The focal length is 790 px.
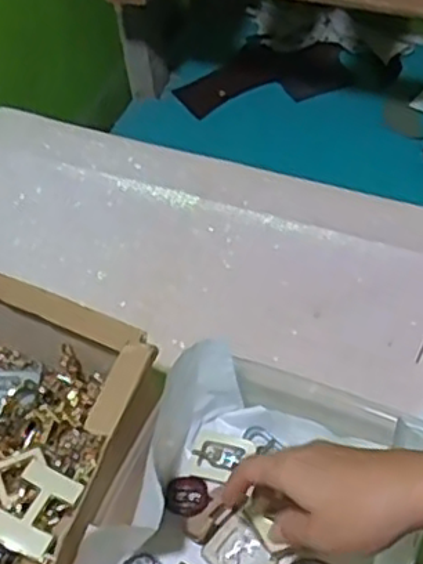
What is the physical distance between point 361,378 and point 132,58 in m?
0.597

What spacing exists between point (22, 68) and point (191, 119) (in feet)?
0.863

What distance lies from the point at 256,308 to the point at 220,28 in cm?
65.0

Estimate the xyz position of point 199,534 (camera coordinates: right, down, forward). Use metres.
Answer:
(-0.008, 0.179, 0.555)

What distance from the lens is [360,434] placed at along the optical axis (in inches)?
23.45

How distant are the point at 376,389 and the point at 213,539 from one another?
0.600 ft

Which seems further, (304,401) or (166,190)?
(166,190)

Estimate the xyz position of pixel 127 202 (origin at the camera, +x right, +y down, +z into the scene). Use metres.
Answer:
(-0.081, -0.077, 0.768)

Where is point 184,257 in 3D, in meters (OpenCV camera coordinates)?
(-0.025, -0.022, 0.730)

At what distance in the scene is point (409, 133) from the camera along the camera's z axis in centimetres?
101.9

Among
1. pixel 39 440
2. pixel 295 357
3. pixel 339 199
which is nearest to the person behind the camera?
pixel 39 440

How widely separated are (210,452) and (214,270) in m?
0.189

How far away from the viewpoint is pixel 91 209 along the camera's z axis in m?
0.771

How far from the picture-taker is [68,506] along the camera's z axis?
20.76 inches

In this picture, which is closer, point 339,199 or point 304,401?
point 304,401

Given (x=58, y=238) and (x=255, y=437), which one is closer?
(x=255, y=437)

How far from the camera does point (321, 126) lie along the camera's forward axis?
1055mm

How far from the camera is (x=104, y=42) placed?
40.05 inches

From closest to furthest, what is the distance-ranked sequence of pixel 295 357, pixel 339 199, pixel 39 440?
1. pixel 39 440
2. pixel 295 357
3. pixel 339 199

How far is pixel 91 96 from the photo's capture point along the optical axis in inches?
40.93

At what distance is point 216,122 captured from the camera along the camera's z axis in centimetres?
108.1

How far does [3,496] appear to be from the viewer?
0.541 meters

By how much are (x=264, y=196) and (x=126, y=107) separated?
40.8cm
